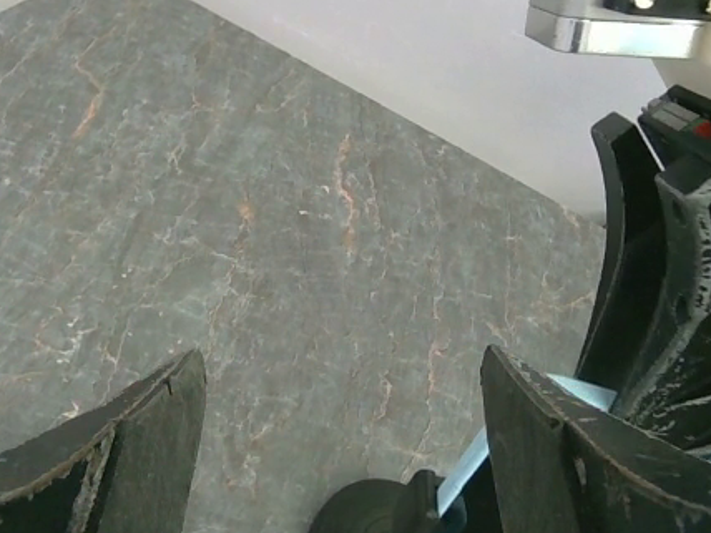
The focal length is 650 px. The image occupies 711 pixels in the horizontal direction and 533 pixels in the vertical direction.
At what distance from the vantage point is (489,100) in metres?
0.794

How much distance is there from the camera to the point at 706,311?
194 mm

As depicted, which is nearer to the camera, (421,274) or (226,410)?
(226,410)

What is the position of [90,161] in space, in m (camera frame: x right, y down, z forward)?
(-0.237, -0.094, 0.582)

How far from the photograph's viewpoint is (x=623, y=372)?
0.801 ft

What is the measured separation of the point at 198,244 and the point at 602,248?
1.537 ft

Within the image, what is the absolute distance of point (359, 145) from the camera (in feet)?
2.394

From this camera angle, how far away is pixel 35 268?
0.496 metres

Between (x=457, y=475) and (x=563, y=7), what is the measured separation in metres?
0.182

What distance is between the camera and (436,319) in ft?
1.980

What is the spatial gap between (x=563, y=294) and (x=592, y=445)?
2.060 ft

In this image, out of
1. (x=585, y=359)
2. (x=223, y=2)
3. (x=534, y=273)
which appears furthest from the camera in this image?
(x=223, y=2)

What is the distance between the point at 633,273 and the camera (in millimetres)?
234

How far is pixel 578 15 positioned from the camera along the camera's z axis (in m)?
0.167

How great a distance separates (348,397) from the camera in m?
0.518

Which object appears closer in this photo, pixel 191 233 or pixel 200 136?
pixel 191 233

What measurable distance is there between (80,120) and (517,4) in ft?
1.548

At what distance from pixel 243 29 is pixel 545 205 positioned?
42.5 centimetres

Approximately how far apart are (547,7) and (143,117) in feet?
1.750

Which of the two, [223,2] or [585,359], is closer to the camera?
[585,359]

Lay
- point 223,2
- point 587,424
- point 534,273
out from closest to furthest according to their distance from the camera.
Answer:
point 587,424, point 534,273, point 223,2

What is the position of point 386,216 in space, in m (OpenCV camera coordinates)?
(0.031, -0.051, 0.669)

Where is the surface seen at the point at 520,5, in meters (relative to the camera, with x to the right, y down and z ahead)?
(0.181, -0.285, 0.716)
